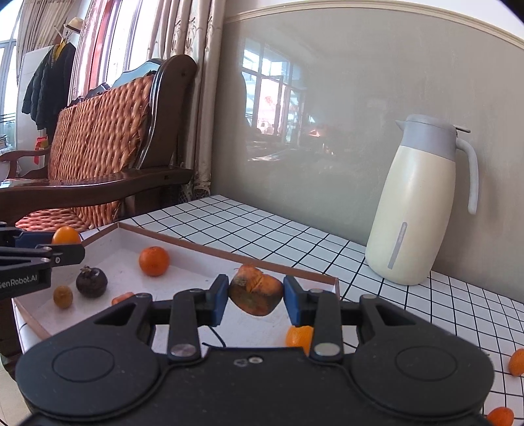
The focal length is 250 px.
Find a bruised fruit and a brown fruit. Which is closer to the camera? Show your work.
Bruised fruit: pixel (91, 280), depth ≈ 24.5 cm
Brown fruit: pixel (255, 292), depth ≈ 12.6 cm
Depths: 12.6 < 24.5
Closer to the camera: brown fruit
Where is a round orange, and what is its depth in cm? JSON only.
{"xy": [153, 261], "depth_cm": 30.2}
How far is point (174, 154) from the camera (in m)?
0.68
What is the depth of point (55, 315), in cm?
20.2
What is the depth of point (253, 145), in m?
0.64
